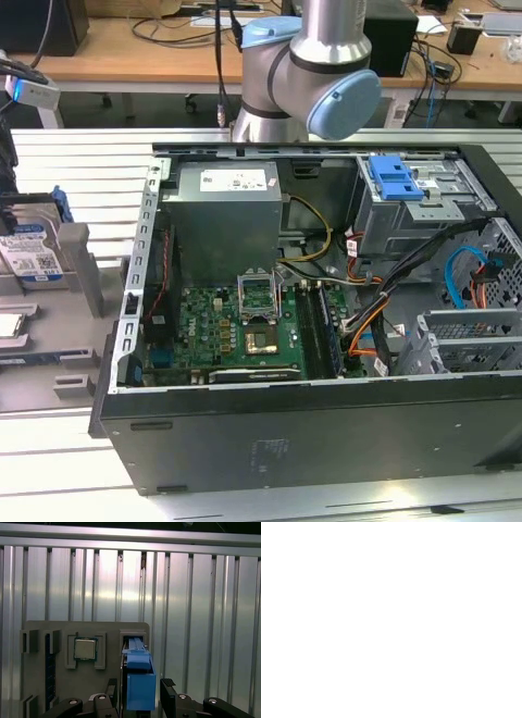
Can you estimate how far the surface at (119,580) is from the disk at (141,689) in metres? Use a full sentence.
The 3D distance between the disk at (141,689) and the surface at (119,580) comes to 0.201 metres.
Can you estimate how far the surface at (106,630) is from the surface at (221,609) in metres? Use a full sentence.
The 3D distance between the surface at (221,609) and the surface at (106,630) comes to 0.202 metres.
Can you estimate how far the surface at (167,551) is from the surface at (151,554) in metres? Use a full sentence.
The 3D distance between the surface at (151,554) and the surface at (167,551) comes to 0.026 metres.
Can you estimate how far the surface at (56,676) is from the surface at (235,675) in metres? Use a full sentence.
The 3D distance between the surface at (235,675) and the surface at (56,676) comes to 0.307 metres.
Depth-wise, which is further back, the surface at (106,630) or the disk at (141,689)? Use a full sentence.
Of the surface at (106,630) and the disk at (141,689), the one farther from the camera is the surface at (106,630).
What's the z-distance of the surface at (56,676) from the camera in metres? Use a full sentence.
The photo places the surface at (56,676) at a depth of 0.268 metres.
